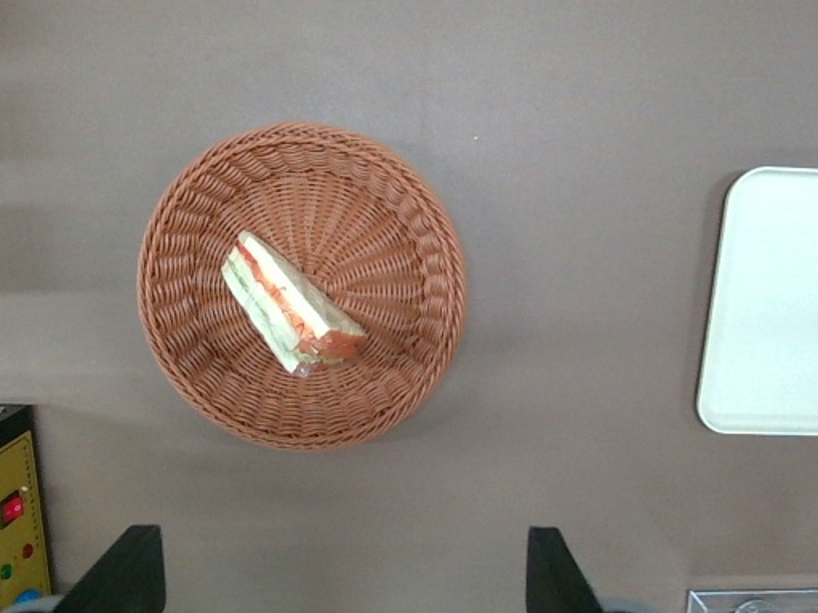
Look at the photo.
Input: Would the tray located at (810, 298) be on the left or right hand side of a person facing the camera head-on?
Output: Left
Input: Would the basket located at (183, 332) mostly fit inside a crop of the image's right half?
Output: No
